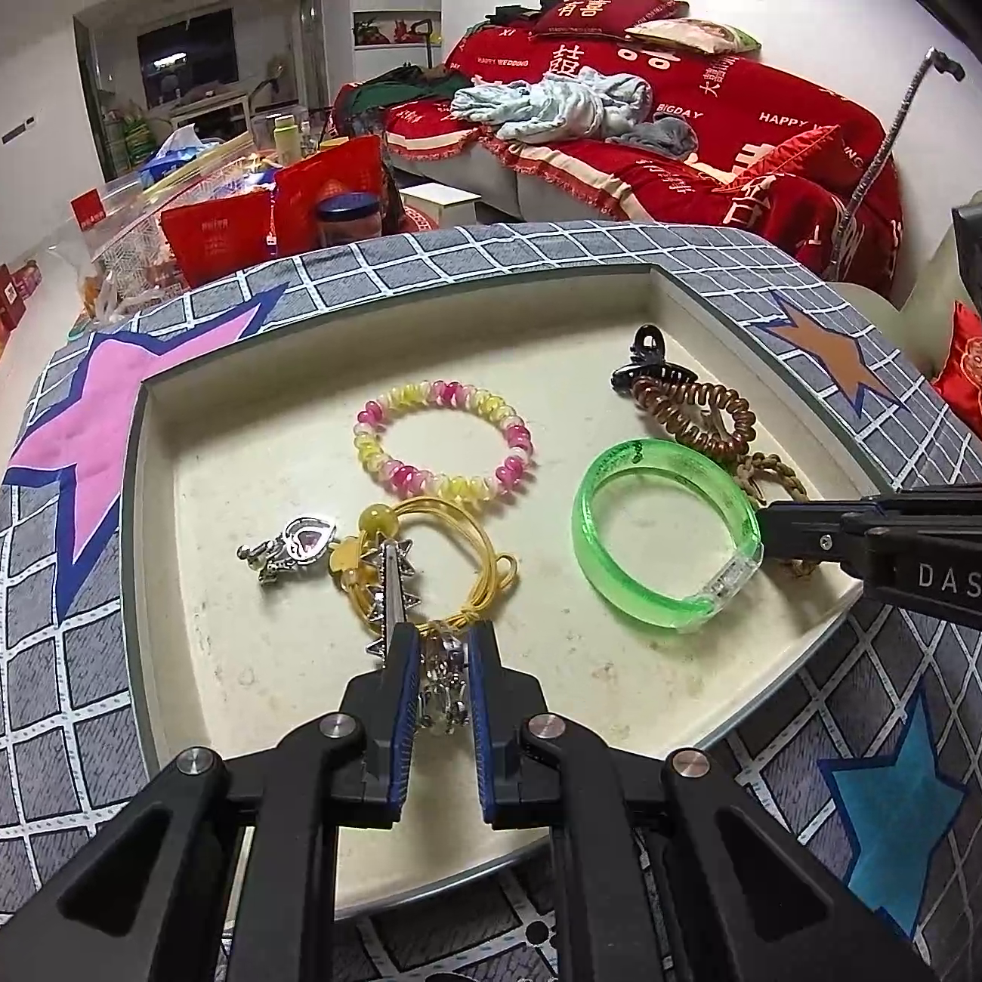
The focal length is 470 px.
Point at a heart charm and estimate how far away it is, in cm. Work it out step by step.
Position in the image: (301, 543)
Edges: (252, 569), (336, 526)
Apparent size = √((336 − 252)² + (569 − 526)²) = 94 px
Physical size ≈ 3.4 cm
Distance = focal length × physical size ÷ apparent size = 470 × 3.4 ÷ 94 = 17.0 cm
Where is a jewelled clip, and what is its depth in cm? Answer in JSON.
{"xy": [440, 684], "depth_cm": 12.6}
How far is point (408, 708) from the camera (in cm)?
8.6
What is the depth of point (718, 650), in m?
0.139
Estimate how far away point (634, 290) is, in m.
0.241
